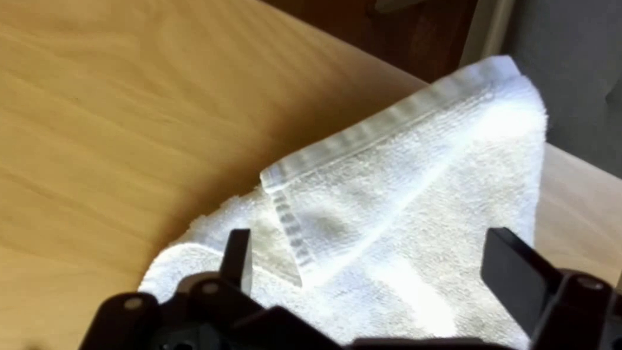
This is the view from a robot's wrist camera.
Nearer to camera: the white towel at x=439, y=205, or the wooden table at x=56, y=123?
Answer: The wooden table.
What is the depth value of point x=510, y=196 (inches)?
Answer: ~8.7 inches.
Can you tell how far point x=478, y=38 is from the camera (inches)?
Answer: ~26.0 inches.
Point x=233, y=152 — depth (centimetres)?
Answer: ~21.2 centimetres.
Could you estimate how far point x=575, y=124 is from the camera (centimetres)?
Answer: ~65.1 centimetres.
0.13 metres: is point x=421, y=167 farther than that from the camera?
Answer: Yep.
